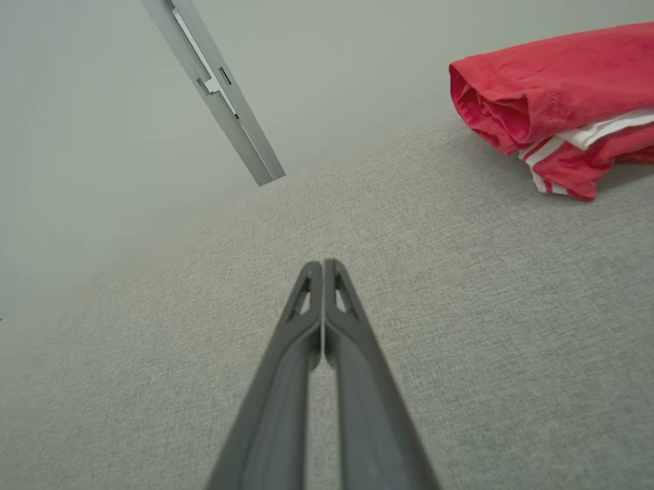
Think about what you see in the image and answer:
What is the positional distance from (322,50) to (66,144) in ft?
1.955

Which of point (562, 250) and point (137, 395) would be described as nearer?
point (562, 250)

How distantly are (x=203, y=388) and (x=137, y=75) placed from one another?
0.671 m

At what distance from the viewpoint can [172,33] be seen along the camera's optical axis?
603 mm

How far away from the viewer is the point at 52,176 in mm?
749

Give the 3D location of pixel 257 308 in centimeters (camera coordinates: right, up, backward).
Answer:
(-5.4, -4.9, -25.7)

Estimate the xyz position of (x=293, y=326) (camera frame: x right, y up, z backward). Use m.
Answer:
(-0.008, -0.019, -0.079)

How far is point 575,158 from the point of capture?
0.206 meters

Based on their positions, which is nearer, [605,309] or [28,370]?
[605,309]

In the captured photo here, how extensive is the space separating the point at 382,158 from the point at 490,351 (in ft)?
0.799

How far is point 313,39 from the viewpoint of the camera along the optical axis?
24.47 inches

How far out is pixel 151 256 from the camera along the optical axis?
419 mm

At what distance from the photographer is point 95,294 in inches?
16.10

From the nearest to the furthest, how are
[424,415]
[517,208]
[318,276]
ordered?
[318,276] → [424,415] → [517,208]

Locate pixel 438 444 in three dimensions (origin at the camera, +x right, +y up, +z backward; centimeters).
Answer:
(5.0, -9.0, -15.4)

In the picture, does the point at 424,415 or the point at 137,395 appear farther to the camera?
the point at 137,395

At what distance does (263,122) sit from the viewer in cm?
71.0

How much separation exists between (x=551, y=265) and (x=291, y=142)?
2.074 feet

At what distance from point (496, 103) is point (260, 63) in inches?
21.32

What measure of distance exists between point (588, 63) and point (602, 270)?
147mm

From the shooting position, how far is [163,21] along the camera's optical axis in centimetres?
58.9

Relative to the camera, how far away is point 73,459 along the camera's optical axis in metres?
0.225

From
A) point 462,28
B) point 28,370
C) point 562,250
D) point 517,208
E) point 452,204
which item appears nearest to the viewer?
point 562,250
